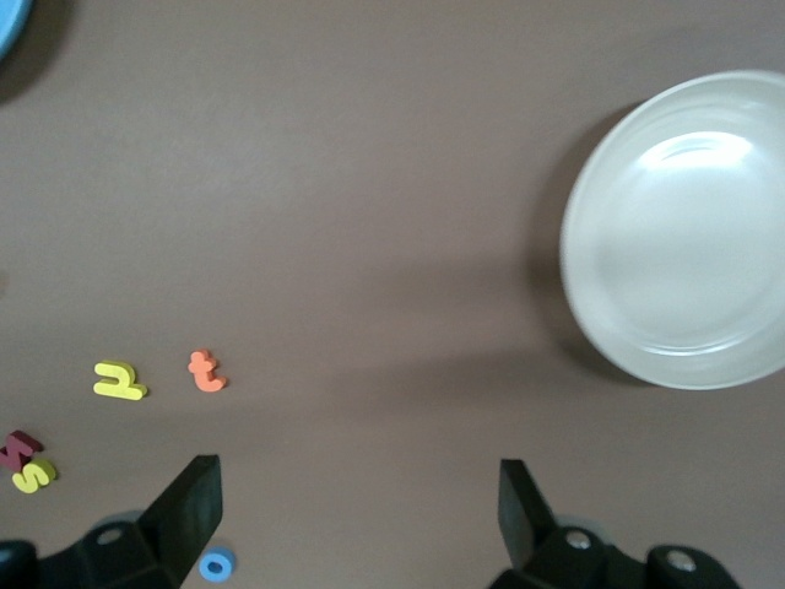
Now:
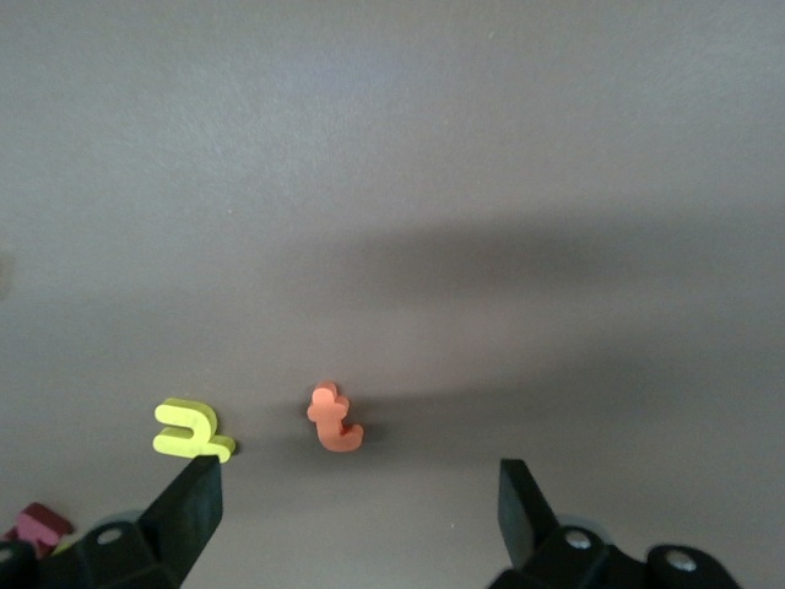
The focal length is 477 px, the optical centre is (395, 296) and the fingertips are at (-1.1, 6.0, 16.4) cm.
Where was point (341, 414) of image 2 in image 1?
[209, 368]
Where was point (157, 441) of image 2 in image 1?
[96, 386]
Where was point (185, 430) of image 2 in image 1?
[114, 379]
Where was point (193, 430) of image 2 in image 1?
[118, 379]
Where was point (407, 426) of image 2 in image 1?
[252, 375]
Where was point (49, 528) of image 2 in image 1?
[26, 445]
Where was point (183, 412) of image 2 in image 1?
[112, 368]
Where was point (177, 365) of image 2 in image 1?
[109, 339]
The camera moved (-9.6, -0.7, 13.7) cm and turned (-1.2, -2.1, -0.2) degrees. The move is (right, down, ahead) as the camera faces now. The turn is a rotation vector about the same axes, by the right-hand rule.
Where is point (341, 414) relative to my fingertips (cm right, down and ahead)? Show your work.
Match in image 1: (209, 368)
Lens distortion: small
With the camera's turn undone = (209, 368) rotated by (1.2, 2.1, 0.2) degrees = (229, 356)
Shift in x = 229 - 341 = -112 px
Pixels from centre = 229 - 395 = -166 px
Depth = (focal length * move right - pixels from centre * move ahead) / shift = (477 * (-9.6) - (-166) * 13.7) / (-112) = (-4579.2 - (-2274.2)) / (-112) = -2305 / (-112) = 20.6 cm
Right of the camera = (x - centre x) * depth / focal length = (341 - 395) * 20.6 / 477 = -2.3 cm
Down from the camera = (y - centre y) * depth / focal length = (414 - 296) * 20.6 / 477 = 5.1 cm
From the fingertips = (right, down, depth) - fingertips = (-2.3, 5.1, 20.6) - (-1.1, 6.0, 16.4) = (-1.2, -0.9, 4.2) cm
Between the fingers? no
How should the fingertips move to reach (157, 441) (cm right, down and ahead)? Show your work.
Match in image 1: (96, 386)
Lens distortion: small
With the camera's turn undone = (96, 386) rotated by (1.2, 2.1, 0.2) degrees = (121, 373)
Shift in y = 373 - 441 = -68 px
Pixels from centre = 373 - 296 = 77 px
Depth = (focal length * move down - pixels from centre * move ahead) / shift = (477 * (-0.7) - 77 * 13.7) / (-68) = (-333.9 - 1054.9) / (-68) = -1388.8 / (-68) = 20.4 cm
Right of the camera: about -10.4 cm
Down from the camera: about 6.2 cm
From the fingertips = (right, down, depth) - fingertips = (-10.4, 6.2, 20.4) - (-1.1, 6.0, 16.4) = (-9.3, 0.2, 4.0) cm
Between the fingers? no
